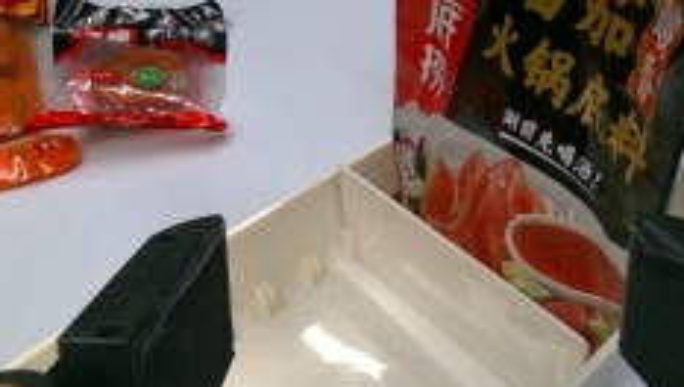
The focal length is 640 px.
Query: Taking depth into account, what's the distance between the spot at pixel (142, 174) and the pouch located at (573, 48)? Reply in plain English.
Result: Somewhere around 0.261 meters.
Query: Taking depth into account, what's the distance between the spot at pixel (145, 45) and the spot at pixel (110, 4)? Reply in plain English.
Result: Somewhere around 0.089 meters.
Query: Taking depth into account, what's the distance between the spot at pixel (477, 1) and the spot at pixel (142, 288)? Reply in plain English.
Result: Somewhere around 0.172 meters.
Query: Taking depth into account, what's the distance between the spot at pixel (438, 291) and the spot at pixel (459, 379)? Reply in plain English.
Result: Somewhere around 0.037 meters.
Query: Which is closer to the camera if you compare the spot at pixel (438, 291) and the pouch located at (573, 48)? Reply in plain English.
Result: The closer one is the pouch located at (573, 48).
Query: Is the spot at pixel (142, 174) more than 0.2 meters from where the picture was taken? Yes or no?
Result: yes
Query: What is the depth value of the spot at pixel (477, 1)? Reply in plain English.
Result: 0.215 meters, roughly.
